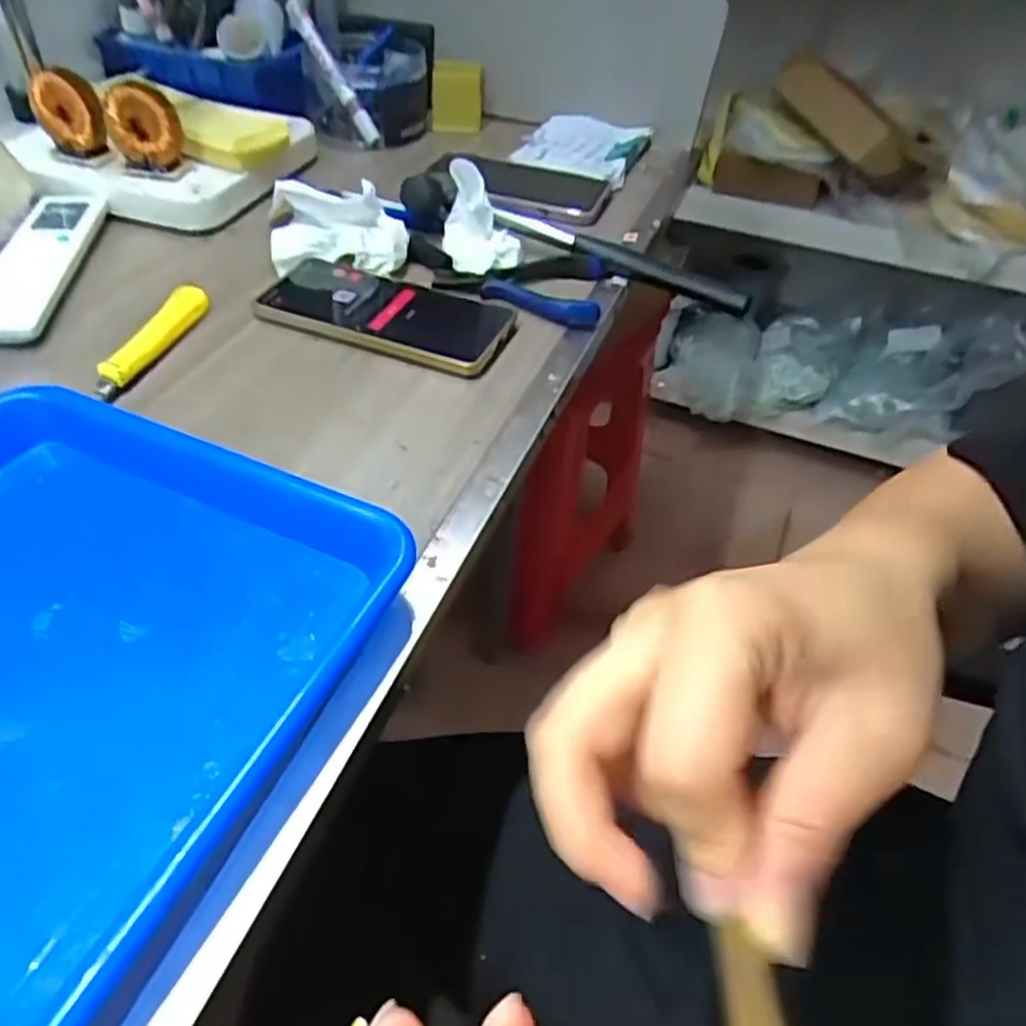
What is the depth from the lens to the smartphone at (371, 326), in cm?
49.1
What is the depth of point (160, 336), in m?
0.446
